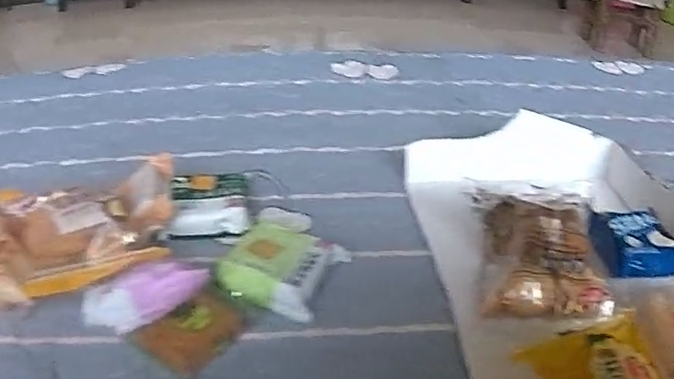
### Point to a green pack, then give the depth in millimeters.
(x=272, y=262), 353mm

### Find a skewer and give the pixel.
I can't see the skewer here.

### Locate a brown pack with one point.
(x=192, y=334)

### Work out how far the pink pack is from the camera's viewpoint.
Roughly 311mm

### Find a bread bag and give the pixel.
(x=14, y=249)

